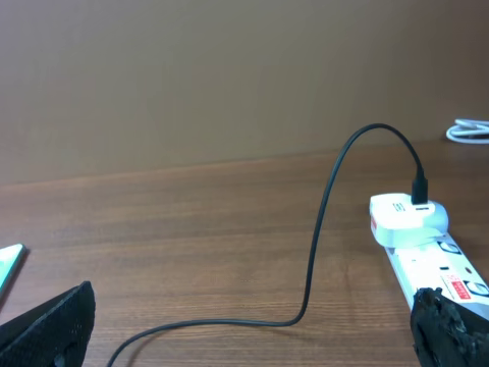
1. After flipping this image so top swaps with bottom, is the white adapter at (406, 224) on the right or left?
right
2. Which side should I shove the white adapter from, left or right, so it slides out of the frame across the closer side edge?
left
